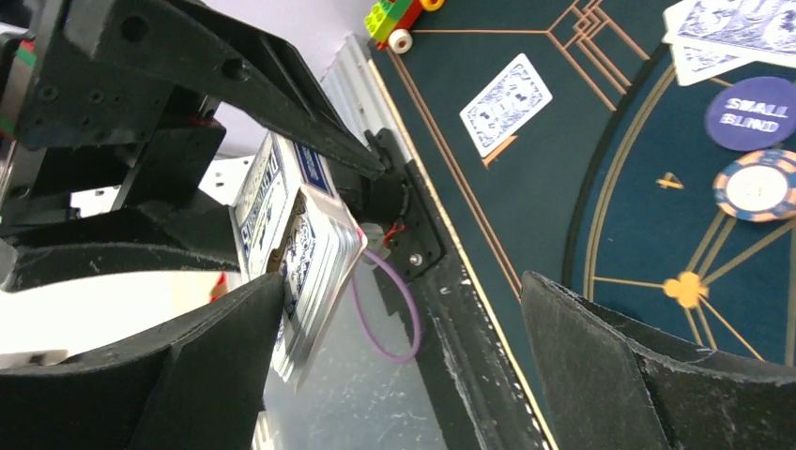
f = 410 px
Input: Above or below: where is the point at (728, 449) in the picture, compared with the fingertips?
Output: Below.
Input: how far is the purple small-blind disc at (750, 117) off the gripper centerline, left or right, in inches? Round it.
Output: Right by 9 inches.
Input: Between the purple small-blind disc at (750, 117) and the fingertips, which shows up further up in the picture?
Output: The purple small-blind disc at (750, 117).
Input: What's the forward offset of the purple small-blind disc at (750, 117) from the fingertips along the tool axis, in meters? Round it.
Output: 0.15 meters.
